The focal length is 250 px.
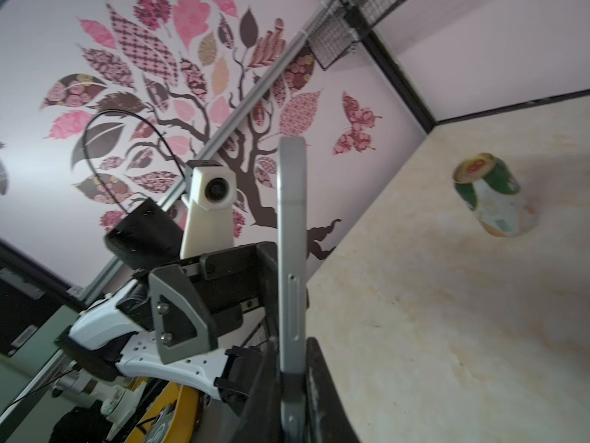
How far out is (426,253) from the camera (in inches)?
18.68

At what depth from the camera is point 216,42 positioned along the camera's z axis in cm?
63.3

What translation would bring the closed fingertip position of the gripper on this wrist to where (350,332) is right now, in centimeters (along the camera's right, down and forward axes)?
(10.8, 15.5, 39.8)

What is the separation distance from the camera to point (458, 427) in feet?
0.94

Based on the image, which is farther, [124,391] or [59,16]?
[124,391]

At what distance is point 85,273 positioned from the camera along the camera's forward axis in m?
0.66

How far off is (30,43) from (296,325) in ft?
2.87

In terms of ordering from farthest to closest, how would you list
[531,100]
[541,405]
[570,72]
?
[531,100] → [570,72] → [541,405]

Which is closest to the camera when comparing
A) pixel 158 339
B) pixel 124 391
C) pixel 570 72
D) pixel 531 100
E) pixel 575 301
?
pixel 158 339

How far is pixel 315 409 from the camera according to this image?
6.5cm

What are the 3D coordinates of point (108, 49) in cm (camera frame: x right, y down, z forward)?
(-45.3, -38.9, 58.5)

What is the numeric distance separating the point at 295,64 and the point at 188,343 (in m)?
0.71

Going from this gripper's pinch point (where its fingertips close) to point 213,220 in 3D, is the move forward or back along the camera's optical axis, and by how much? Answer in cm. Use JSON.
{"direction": "forward", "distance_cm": 13.2}

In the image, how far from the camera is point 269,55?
0.67m

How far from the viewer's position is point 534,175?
406 mm

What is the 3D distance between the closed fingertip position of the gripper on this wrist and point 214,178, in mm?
155

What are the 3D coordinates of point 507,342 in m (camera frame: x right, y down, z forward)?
(0.253, 0.133, 0.300)

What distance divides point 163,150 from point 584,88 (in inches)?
35.62

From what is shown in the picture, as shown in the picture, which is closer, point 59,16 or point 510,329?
point 510,329

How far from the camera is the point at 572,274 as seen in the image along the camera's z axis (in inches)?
11.51

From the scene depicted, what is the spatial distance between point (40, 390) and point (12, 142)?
1.915ft

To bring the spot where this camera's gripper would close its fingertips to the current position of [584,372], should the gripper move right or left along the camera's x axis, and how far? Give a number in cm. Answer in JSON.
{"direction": "right", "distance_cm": 27.7}

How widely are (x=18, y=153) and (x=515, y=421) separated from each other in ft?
3.29

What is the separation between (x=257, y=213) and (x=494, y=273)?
1.841 ft

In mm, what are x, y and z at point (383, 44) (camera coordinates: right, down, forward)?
(258, -479, 706)

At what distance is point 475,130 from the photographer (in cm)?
59.2
